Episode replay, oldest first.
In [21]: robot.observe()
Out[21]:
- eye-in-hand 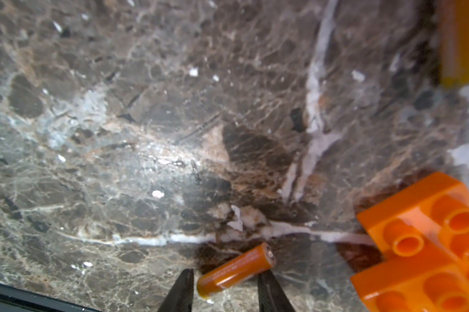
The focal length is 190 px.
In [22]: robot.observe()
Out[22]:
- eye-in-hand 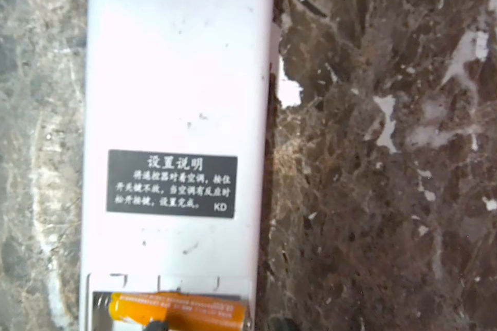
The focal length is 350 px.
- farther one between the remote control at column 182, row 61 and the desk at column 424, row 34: The desk
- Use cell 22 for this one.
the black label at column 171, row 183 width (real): 17 millimetres
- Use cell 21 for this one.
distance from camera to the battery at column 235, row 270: 90 millimetres
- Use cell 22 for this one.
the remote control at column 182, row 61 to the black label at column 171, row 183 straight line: 33 millimetres
